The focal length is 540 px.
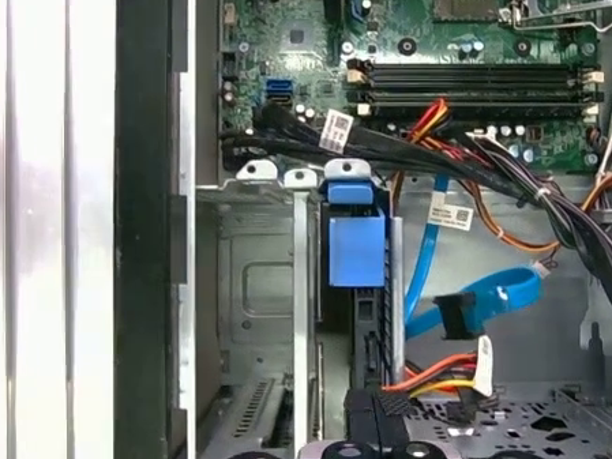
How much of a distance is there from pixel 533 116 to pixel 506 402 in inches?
7.33

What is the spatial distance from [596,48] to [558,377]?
0.220m

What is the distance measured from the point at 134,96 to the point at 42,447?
0.962ft

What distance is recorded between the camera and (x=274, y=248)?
0.362 metres

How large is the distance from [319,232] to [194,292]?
5.2cm

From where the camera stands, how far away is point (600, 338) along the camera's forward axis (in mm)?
298

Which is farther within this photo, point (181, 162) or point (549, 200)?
point (549, 200)

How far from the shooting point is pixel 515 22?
1.103 feet

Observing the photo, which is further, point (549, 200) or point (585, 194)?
point (585, 194)

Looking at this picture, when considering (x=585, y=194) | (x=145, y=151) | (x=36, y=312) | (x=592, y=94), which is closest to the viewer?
(x=145, y=151)

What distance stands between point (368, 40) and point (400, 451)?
11.19 inches

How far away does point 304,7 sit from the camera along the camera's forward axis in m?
0.347

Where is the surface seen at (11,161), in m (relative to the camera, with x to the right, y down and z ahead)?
(-0.200, -0.047, 0.377)

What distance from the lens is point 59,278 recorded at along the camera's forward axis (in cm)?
37.6

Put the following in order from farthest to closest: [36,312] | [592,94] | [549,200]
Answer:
1. [36,312]
2. [592,94]
3. [549,200]

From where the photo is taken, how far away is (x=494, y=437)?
0.974 ft

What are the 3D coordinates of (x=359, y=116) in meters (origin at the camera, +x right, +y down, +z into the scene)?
(0.034, -0.071, 0.337)

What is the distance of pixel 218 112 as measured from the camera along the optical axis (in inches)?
13.61

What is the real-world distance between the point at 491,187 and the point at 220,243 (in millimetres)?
178

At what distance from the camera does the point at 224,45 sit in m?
0.348

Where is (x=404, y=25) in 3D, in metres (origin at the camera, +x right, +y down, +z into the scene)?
(0.064, -0.133, 0.344)

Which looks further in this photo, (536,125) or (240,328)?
(240,328)

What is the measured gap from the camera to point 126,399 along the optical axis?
19.3 centimetres
